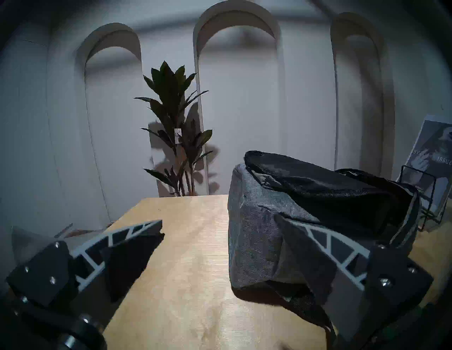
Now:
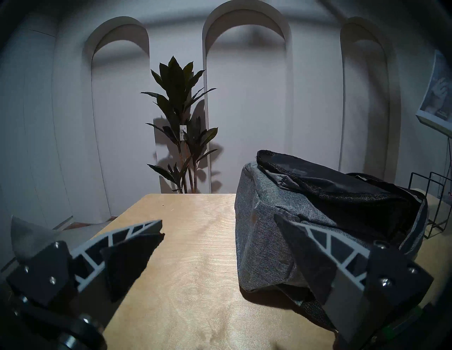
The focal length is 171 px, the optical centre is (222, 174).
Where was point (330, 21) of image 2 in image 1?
[320, 17]
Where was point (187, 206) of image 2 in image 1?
[182, 208]
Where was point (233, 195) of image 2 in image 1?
[226, 196]
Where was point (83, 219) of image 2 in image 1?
[82, 226]
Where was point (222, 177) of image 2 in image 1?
[219, 178]
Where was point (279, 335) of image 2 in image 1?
[269, 331]
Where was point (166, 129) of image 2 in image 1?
[161, 133]
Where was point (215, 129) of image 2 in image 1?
[210, 131]
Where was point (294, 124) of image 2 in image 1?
[288, 123]
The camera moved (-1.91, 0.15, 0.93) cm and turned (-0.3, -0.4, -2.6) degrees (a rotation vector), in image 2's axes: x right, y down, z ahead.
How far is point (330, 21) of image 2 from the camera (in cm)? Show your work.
Same point in image 1: (320, 17)
Lens distortion: too large to triangulate
Depth by eye ≈ 126.1 cm
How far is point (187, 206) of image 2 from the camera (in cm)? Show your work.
Same point in image 1: (182, 208)
Lens distortion: small
Corrected for the turn = (182, 208) rotated by (0.3, 0.4, 2.6) degrees = (182, 205)
Shift in x = 182 - 187 = -5 px, too small to triangulate
Depth by eye ≈ 56.3 cm
